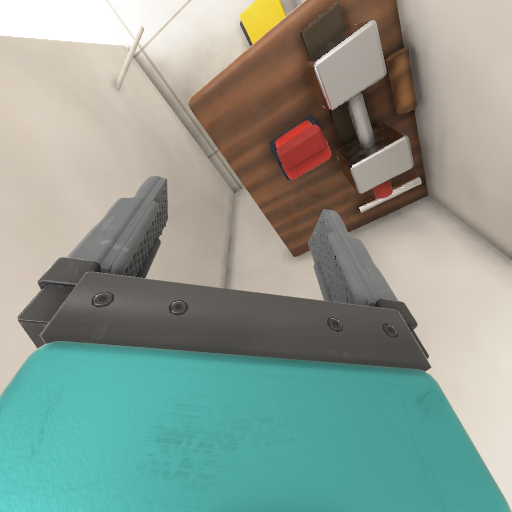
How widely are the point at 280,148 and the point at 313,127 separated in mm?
53

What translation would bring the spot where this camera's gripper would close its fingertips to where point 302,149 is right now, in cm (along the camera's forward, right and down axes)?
(18.8, 7.3, -12.6)

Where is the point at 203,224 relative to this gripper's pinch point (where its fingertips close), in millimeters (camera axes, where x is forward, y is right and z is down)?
(767, -196, -95)

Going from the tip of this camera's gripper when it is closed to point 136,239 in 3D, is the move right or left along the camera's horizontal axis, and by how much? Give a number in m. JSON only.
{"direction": "left", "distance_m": 0.040}

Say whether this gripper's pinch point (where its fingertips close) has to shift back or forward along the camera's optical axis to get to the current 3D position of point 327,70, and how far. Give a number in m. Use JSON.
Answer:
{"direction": "forward", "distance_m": 0.224}

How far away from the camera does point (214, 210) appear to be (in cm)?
106.7

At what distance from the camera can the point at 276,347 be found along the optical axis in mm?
58

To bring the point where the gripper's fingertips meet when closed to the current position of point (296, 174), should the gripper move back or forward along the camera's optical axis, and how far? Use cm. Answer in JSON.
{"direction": "forward", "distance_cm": 21.9}

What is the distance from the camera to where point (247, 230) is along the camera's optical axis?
1.05 meters

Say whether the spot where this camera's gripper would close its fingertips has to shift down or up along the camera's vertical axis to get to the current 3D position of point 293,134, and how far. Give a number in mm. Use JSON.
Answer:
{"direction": "up", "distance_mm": 188}

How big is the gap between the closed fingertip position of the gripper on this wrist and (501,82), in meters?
0.39

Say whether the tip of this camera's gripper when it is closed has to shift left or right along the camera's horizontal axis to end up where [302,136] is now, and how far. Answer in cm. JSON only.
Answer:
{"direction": "right", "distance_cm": 7.2}

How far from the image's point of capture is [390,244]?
594 millimetres

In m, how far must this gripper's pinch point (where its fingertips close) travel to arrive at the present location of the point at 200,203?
0.87

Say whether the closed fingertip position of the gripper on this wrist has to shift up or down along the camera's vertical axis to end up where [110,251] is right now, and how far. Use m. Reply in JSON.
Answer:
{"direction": "down", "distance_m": 0.025}

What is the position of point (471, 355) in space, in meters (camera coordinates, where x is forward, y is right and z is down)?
(0.376, 0.342, 0.158)

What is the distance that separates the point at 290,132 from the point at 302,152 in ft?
0.40

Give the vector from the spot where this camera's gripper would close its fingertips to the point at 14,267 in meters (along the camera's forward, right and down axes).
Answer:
(0.198, -0.348, 0.044)

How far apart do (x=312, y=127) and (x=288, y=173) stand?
0.07m

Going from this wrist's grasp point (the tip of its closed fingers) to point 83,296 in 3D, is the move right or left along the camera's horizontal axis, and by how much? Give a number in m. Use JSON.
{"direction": "left", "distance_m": 0.035}
